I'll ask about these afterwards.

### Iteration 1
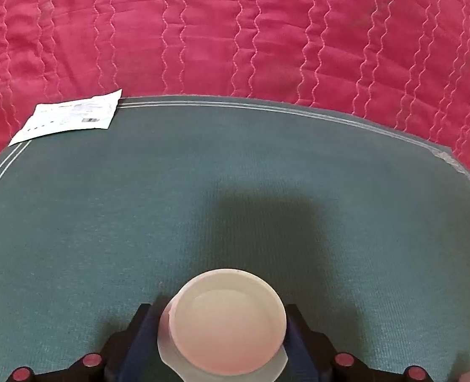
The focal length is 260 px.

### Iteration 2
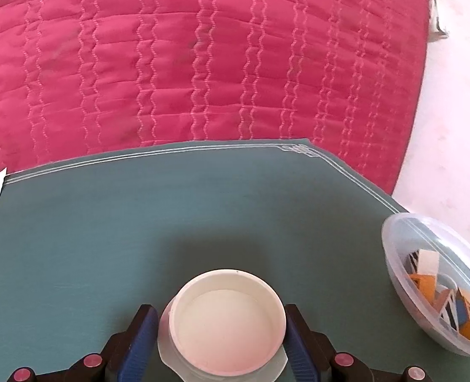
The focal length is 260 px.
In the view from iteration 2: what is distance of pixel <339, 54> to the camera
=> 52.4 cm.
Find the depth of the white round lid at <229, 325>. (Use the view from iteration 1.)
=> 9.3 cm.
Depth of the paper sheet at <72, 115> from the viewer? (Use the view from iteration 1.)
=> 27.6 cm.
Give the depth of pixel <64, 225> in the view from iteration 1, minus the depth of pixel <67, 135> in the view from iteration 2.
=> -22.7 cm.
